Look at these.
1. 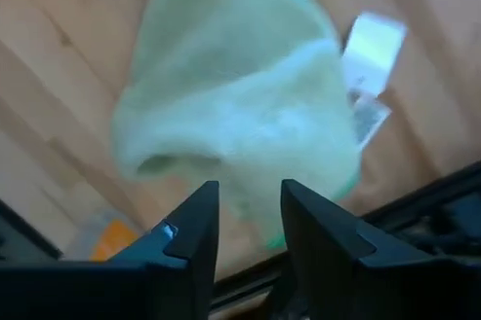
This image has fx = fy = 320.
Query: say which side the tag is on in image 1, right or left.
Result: Right
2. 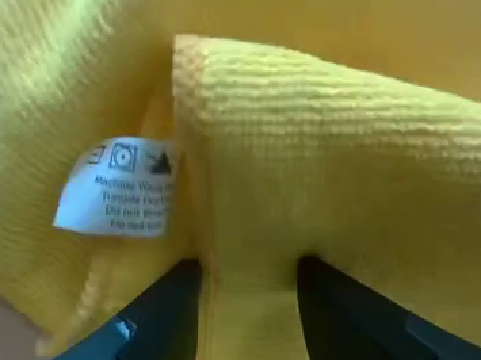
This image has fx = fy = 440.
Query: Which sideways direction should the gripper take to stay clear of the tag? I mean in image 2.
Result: Right
